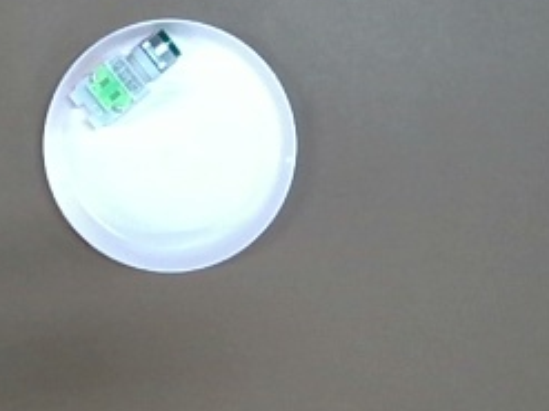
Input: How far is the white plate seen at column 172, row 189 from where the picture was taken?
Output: around 64 cm
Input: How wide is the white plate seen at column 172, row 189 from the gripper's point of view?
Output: around 19 cm
